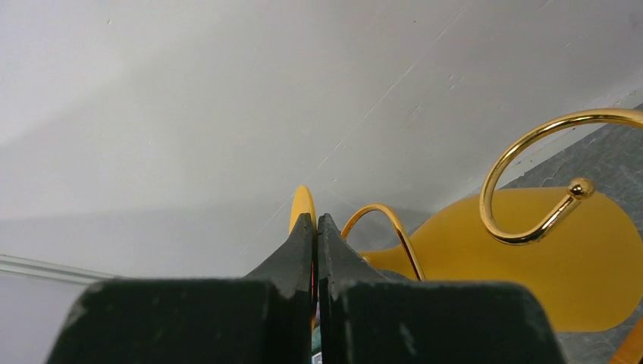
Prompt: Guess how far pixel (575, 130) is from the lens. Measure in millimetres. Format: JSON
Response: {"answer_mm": 419}

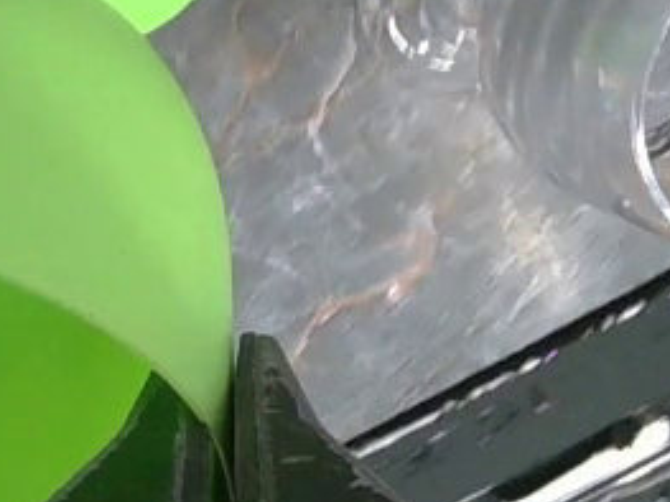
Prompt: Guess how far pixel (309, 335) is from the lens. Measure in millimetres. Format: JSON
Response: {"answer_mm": 382}

